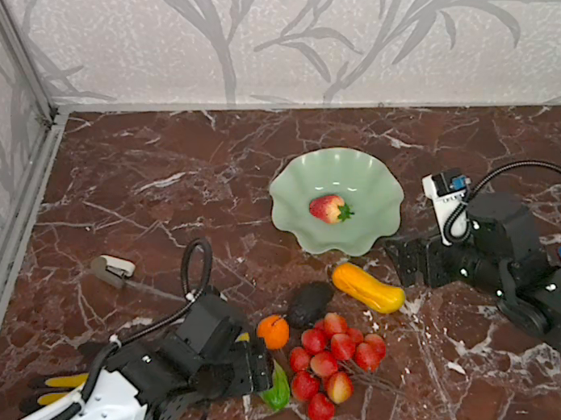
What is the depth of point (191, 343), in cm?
65.6
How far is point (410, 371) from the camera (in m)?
0.89
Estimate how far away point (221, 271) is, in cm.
99.9
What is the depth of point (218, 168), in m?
1.14
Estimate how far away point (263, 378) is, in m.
0.76
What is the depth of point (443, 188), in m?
0.74
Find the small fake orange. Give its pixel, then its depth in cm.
(274, 329), 90.0 cm
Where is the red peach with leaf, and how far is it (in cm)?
(332, 210), 102.9 cm
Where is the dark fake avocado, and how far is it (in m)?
(308, 302), 0.915 m
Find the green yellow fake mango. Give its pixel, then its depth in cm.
(275, 397), 82.9 cm
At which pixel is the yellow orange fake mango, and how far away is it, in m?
(386, 299), 0.924 m
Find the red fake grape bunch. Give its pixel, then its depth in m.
(328, 355), 0.839 m
